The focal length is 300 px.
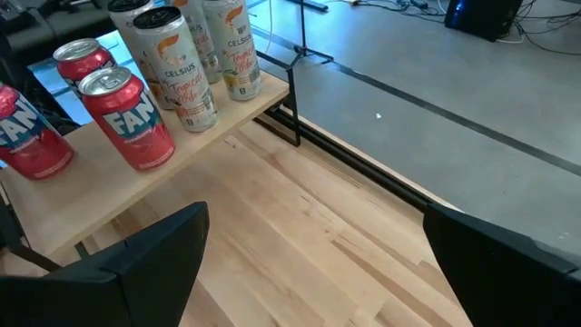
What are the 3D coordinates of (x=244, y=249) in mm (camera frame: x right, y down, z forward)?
(-82, 136, 465)

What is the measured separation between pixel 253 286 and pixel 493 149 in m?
1.730

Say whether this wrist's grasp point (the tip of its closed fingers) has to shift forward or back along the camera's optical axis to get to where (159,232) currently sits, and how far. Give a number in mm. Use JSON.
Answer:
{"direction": "back", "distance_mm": 32}

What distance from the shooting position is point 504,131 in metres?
1.740

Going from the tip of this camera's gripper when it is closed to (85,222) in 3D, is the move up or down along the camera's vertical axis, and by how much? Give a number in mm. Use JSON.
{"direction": "down", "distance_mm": 51}

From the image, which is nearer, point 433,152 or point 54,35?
point 54,35

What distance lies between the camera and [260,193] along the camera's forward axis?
534 millimetres

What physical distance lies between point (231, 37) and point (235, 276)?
34.1 cm

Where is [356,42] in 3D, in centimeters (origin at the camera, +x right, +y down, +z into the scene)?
(52.4, -106.0, 256.4)

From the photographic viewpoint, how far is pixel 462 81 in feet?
6.849

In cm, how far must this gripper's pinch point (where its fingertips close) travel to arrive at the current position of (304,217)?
39.2

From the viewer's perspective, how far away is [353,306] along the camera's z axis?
0.398m

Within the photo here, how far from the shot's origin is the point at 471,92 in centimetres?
199.9

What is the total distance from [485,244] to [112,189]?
1.354ft

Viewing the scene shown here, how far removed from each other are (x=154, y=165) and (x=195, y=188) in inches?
6.95

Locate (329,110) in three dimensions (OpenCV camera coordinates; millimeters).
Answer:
(222, -360, 2001)

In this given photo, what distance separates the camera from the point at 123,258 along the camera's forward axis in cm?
6.4

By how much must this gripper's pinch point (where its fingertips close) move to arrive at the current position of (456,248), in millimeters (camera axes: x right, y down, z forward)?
(39, 8, -19)

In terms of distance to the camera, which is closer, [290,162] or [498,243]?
[498,243]

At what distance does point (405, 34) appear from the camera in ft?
8.439

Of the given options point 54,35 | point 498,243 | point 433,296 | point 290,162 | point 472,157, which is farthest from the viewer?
point 472,157

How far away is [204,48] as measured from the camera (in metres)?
0.463

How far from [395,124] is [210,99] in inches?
64.18

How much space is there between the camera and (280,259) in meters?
0.451

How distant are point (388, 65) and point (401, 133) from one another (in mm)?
758

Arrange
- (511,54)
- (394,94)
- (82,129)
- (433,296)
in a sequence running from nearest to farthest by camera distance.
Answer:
(433,296)
(82,129)
(394,94)
(511,54)

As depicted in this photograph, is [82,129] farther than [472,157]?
No
